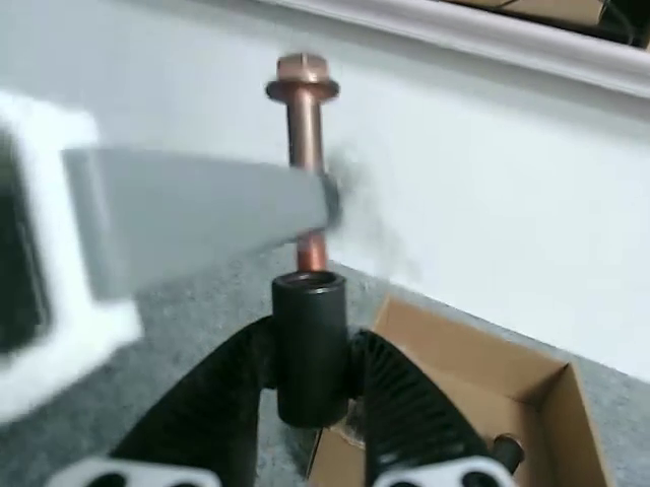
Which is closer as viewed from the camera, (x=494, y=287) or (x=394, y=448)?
(x=394, y=448)

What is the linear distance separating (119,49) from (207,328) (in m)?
0.395

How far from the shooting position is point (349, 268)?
554 millimetres

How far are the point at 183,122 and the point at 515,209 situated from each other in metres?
0.400

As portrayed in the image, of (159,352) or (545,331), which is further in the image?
(545,331)

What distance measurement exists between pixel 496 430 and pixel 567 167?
264mm

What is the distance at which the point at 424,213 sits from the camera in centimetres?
51.3

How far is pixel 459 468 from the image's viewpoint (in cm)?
7.6

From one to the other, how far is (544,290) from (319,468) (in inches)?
13.46

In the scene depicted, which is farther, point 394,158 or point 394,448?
point 394,158

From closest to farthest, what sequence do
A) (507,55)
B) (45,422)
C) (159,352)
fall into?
(45,422) < (159,352) < (507,55)

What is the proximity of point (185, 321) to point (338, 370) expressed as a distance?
27.0cm

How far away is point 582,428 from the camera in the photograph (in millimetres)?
308

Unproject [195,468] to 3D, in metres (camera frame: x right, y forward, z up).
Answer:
(-0.024, 0.077, -0.037)

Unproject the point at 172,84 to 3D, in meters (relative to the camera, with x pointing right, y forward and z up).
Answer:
(-0.200, 0.551, 0.191)

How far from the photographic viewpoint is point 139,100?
22.47 inches

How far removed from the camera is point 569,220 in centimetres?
46.7

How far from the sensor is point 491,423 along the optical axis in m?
0.354

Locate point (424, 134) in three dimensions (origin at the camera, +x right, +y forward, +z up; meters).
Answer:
(0.091, 0.488, 0.117)

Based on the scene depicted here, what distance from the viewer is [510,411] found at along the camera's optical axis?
37.2cm

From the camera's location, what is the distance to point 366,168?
0.517m

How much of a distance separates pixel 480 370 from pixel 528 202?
0.624 feet

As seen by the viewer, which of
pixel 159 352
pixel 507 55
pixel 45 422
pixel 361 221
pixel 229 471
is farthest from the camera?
pixel 361 221
